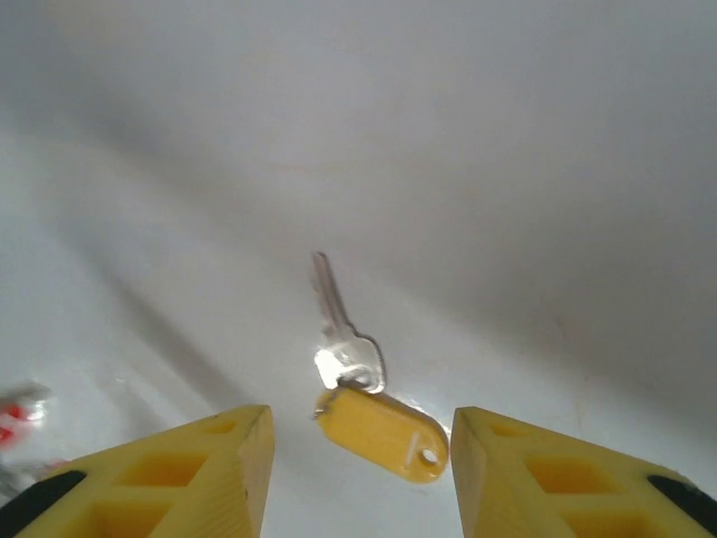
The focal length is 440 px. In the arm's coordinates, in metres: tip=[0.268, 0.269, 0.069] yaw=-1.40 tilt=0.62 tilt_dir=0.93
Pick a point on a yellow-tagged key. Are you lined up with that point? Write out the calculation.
Yellow-tagged key: pixel (374, 426)
Going straight down, the gripper lands at: (436, 368)
Offset right in the image ≈ -0.021 m
Offset up in the image ≈ -0.022 m
Image right, in the arm's axes = (cos(yaw), sin(yaw)) = (cos(-1.40), sin(-1.40)) = (0.170, -0.985)
Image up, in the arm's axes = (-sin(yaw), cos(yaw)) = (0.985, 0.170)
Move = offset right · image right + offset up · image up = -0.021 · (0.170, -0.985) + (-0.022) · (0.985, 0.170) = (-0.025, 0.017) m
Goal = tip + move = (0.268, 0.269) + (-0.025, 0.017) = (0.243, 0.286) m
Length of the move = √((-0.025)² + 0.017²) = 0.030 m
Lined up (within 0.02 m)? 0.030 ≥ 0.02, so no
